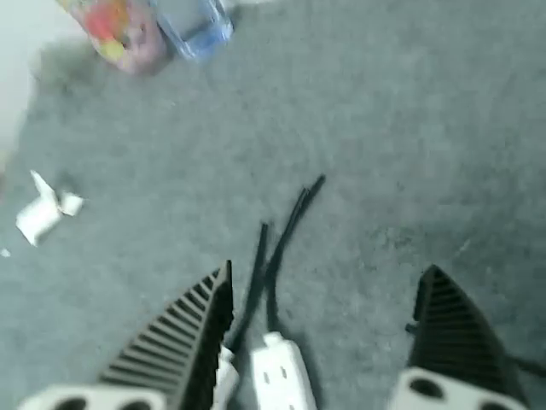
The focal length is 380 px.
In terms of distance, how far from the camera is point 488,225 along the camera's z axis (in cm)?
24.3

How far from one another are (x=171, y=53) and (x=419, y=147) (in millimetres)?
269

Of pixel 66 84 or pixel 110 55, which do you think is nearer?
pixel 110 55

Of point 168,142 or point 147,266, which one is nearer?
point 147,266

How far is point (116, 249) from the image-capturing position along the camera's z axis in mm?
335

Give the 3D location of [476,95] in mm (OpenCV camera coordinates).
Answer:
(148, -80, 278)

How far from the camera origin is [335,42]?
33.9cm

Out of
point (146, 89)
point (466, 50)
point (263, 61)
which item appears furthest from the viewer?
point (146, 89)

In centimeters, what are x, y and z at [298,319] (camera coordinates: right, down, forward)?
(1.8, 7.6, 26.1)

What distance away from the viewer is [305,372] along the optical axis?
0.773ft

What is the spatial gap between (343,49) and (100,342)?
12.38 inches

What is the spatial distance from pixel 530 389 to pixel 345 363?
100mm

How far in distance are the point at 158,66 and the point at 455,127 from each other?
0.954 ft

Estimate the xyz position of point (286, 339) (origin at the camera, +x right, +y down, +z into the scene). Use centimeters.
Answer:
(1.0, 8.9, 25.8)

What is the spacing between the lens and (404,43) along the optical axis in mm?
315

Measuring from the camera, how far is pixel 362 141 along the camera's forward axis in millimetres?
294

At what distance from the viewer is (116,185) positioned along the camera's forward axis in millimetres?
363

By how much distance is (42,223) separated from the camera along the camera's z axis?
1.227 feet

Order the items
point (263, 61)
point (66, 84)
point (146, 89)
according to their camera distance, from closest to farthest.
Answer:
point (263, 61)
point (146, 89)
point (66, 84)

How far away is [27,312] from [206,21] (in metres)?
0.307

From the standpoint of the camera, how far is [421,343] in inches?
3.48

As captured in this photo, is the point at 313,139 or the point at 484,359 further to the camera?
the point at 313,139

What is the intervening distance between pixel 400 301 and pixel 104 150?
309 mm
